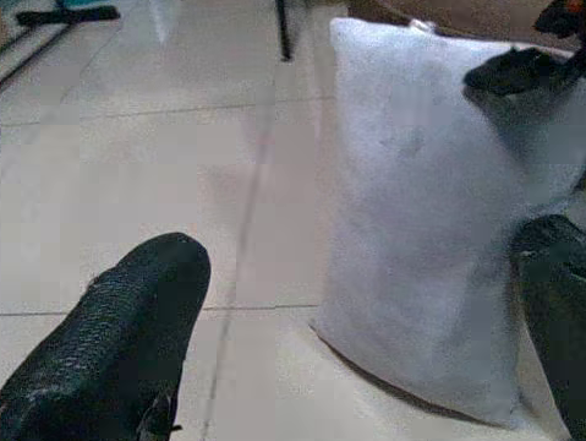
Input: What distance is there between the point at 546,96 and the pillow located at 437,211?
Output: roughly 12.6 cm
Input: What's the distance from my viewpoint to the pillow located at 437,211?
Output: roughly 42.5 cm
Input: Which would the camera see as farther away: the point at 252,234 or the point at 436,214?
Output: the point at 252,234
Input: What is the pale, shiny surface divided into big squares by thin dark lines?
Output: It is a tiled floor.
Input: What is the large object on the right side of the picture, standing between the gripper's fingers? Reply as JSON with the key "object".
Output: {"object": "pillow"}
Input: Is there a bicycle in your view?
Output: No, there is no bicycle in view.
Input: How far does the camera sit from the point at 456,42?
Output: roughly 39.5 cm
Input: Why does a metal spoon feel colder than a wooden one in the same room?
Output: Metal conducts heat away from your hand faster than wood does, so it feels colder even at the same temperature.
